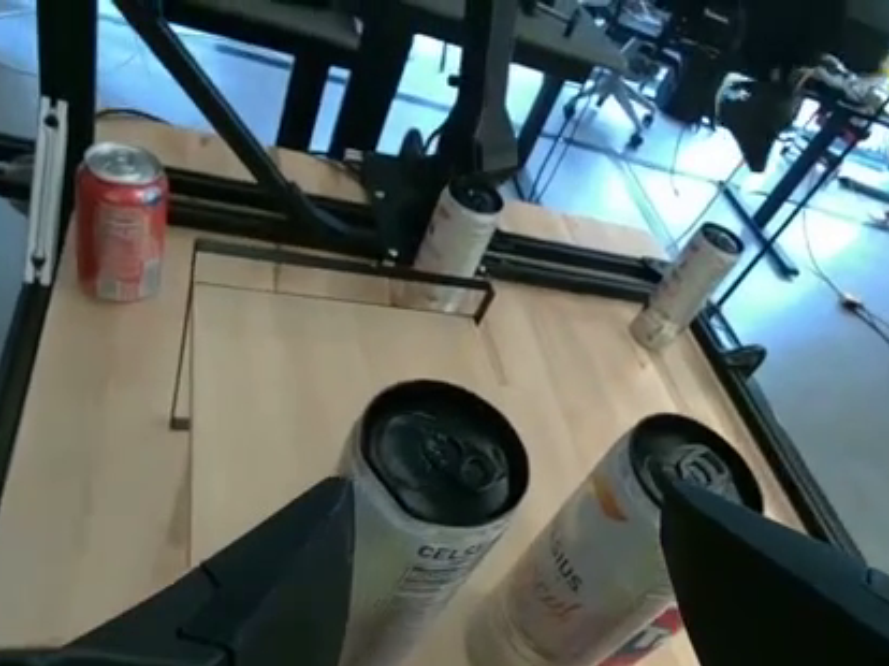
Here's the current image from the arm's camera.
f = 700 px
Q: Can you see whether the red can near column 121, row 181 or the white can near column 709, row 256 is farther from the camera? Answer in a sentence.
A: Of the red can near column 121, row 181 and the white can near column 709, row 256, the one farther from the camera is the white can.
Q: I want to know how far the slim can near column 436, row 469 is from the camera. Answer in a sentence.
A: The range from the camera to the slim can near column 436, row 469 is 8 inches.
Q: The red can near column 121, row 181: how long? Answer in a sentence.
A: Physically, the red can near column 121, row 181 is about 5 inches in length.
